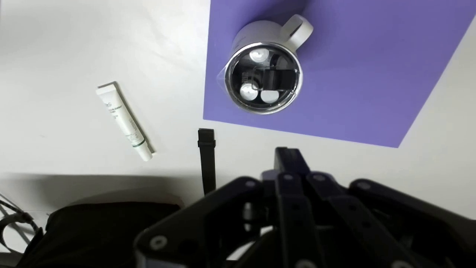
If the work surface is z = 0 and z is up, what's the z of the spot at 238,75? 9.2 centimeters
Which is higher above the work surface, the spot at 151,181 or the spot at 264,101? the spot at 264,101
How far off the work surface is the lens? 37.8 centimeters
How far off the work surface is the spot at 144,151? 1.8 centimeters
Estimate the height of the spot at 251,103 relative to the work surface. 9.0 centimeters
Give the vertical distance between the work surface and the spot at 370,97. 0.0 centimeters
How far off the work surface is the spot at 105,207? 1.7 centimeters
